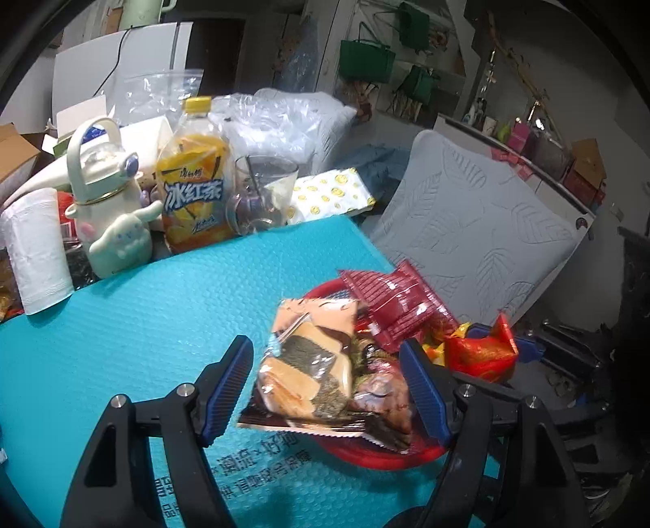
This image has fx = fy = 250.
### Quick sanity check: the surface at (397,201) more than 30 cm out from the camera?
yes

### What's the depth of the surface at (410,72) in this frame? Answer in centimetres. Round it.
160

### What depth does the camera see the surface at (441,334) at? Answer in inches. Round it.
7

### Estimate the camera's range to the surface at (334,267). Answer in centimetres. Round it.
31

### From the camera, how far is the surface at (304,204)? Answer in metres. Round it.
0.39

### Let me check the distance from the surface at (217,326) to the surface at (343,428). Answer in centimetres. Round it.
16

